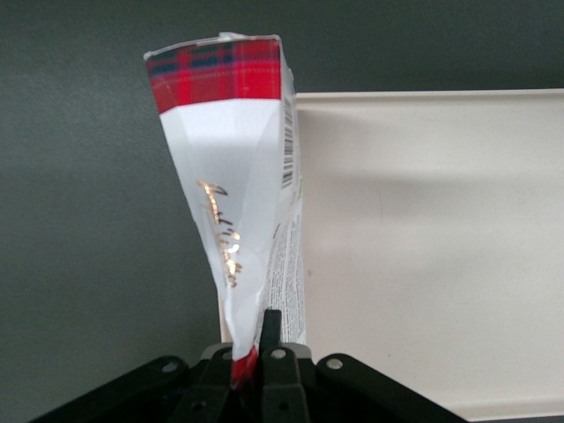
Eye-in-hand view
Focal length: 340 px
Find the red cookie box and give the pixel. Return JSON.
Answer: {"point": [238, 211]}
